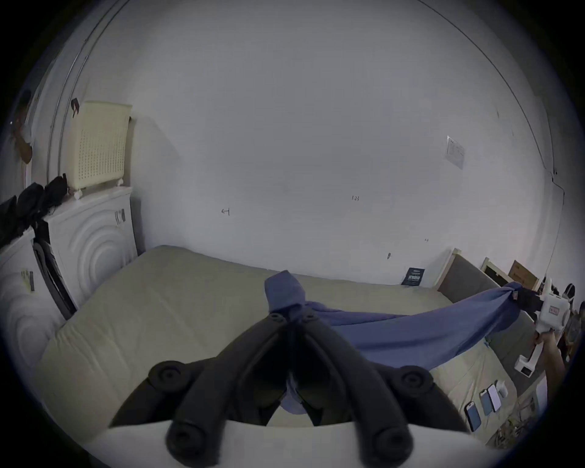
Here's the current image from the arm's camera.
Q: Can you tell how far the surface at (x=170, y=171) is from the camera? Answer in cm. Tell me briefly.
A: That's 75.2 cm.
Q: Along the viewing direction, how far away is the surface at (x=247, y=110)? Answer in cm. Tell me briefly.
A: The camera is 66.1 cm from the surface at (x=247, y=110).
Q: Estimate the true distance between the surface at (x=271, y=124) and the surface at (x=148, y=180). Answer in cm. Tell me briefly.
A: It comes to 77.7 cm.
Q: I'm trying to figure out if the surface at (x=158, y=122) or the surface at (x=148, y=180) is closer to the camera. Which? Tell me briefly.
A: The surface at (x=158, y=122) is nearer.
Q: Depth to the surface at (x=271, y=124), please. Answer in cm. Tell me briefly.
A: Depth: 69.3 cm.
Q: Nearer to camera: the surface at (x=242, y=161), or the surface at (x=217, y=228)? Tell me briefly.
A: Should be the surface at (x=242, y=161).
